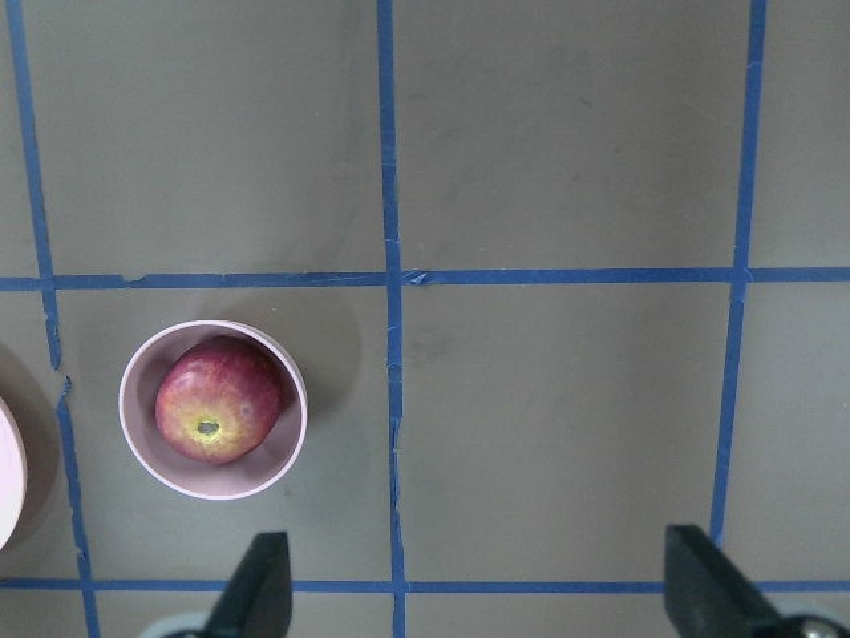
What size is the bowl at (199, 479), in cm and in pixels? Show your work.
Real size: about 11.6 cm
Opposite edges: (120, 410), (306, 410)
Size in pixels = 306 - 120 = 186 px
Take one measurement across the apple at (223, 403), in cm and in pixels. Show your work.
Real size: about 7.2 cm
Opposite edges: (170, 368), (268, 433)
Size in pixels = sqrt((268 - 170)^2 + (433 - 368)^2) = 118 px
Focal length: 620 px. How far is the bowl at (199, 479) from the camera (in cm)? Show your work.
Distance = focal length * real size / size in pixels = 620 * 11.6 / 186 = 38.7 cm
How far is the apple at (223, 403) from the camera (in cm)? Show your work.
Distance = focal length * real size / size in pixels = 620 * 7.2 / 118 = 37.8 cm
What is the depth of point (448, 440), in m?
0.44
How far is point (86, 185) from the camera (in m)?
0.41
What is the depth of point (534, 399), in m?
0.43
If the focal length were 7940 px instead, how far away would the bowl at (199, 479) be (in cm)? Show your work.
Distance = focal length * real size / size in pixels = 7940 * 11.6 / 186 = 495.2 cm
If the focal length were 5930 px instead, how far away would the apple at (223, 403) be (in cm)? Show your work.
Distance = focal length * real size / size in pixels = 5930 * 7.2 / 118 = 361.8 cm
